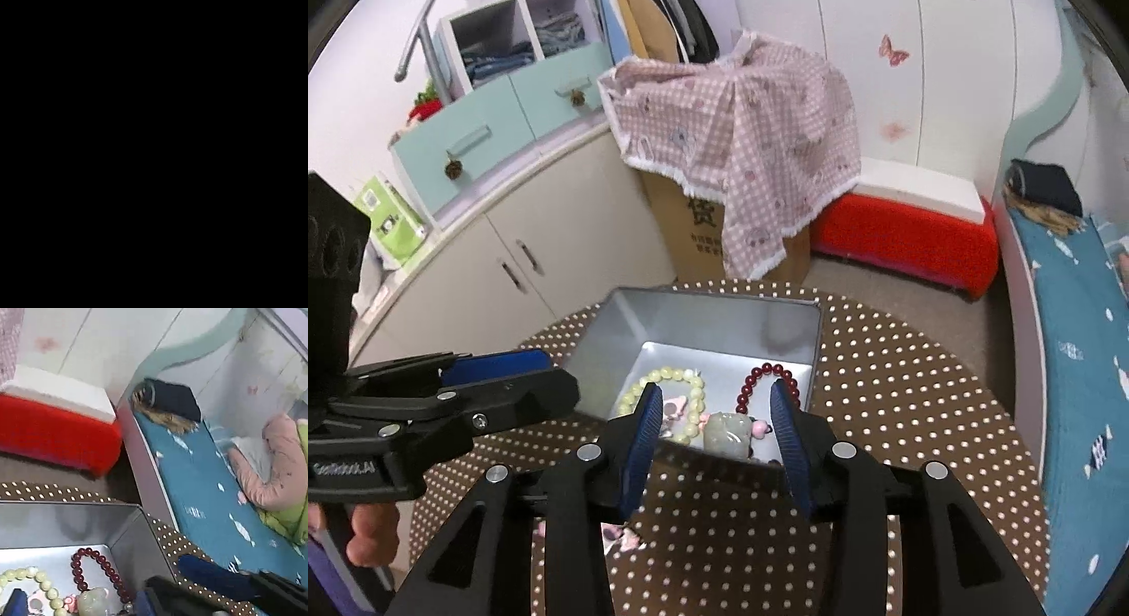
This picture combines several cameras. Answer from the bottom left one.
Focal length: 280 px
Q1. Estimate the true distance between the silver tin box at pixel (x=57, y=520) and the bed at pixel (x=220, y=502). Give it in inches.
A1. approx. 42.0 inches

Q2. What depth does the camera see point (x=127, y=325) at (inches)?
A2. approx. 53.1 inches

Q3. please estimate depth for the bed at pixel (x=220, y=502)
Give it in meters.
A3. approx. 1.204 meters

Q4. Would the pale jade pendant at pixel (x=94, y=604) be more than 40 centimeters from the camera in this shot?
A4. no

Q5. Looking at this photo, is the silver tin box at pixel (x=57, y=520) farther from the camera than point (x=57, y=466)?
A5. no

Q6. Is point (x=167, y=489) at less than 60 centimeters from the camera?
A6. no

